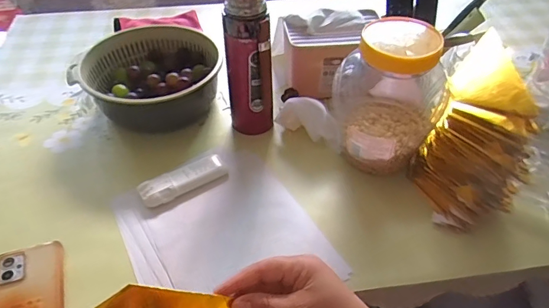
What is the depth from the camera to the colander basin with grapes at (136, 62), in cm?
69.2
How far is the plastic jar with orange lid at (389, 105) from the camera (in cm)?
57.2
